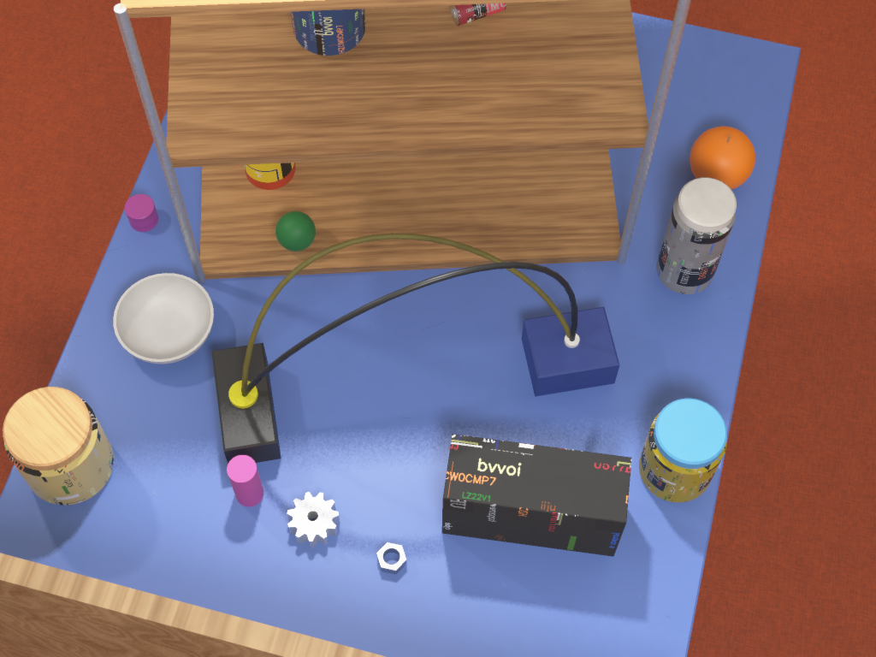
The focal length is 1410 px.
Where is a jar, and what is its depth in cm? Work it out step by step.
Position in the image: (57, 446)
Endpoints: (16, 467), (99, 423)
Size in pixels = √((99 - 16)² + (467 - 423)²) = 94 px
Real size ≈ 8.6 cm
Depth = focal length · real size / size in pixels = 1410 · 8.6 / 94 = 129.0 cm
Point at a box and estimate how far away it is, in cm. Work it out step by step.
Position in the image: (535, 494)
Endpoints: (444, 483), (627, 507)
Size in pixels = √((627 - 444)² + (507 - 483)²) = 185 px
Real size ≈ 16.9 cm
Depth = focal length · real size / size in pixels = 1410 · 16.9 / 185 = 128.8 cm
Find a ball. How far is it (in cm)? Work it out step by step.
Position in the image: (295, 231)
Endpoints: (275, 231), (315, 231)
Size in pixels = 315 - 275 = 40 px
Real size ≈ 4.1 cm
Depth = focal length · real size / size in pixels = 1410 · 4.1 / 40 = 144.5 cm
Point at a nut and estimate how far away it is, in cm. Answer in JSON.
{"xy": [391, 549], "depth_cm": 137.0}
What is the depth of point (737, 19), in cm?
270.1
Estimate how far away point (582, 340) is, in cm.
143.0
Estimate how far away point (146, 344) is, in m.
1.475
